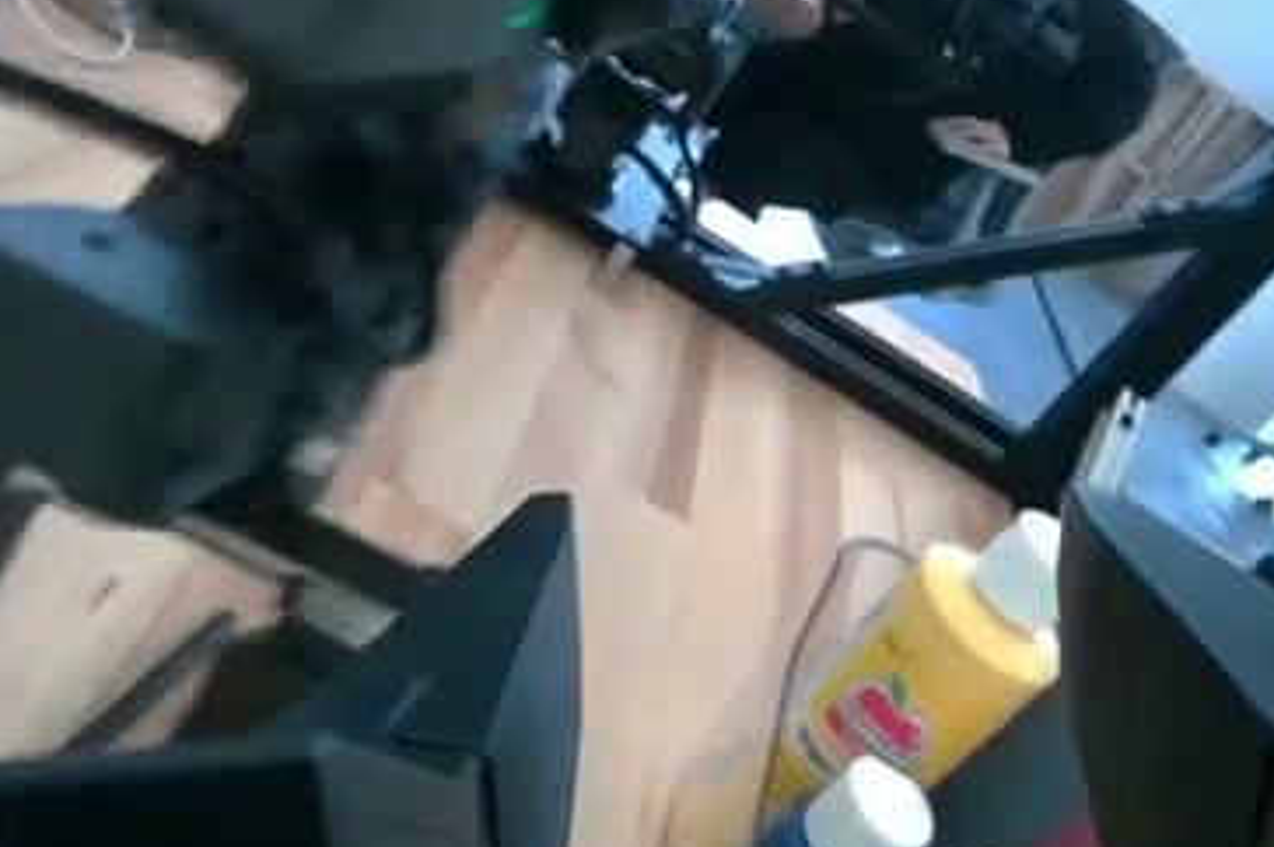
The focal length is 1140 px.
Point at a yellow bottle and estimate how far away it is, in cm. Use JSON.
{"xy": [950, 663], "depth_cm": 31.1}
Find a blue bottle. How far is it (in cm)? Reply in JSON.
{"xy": [848, 841], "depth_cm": 29.4}
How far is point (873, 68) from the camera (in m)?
2.00
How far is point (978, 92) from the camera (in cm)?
197.9
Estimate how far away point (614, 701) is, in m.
0.42
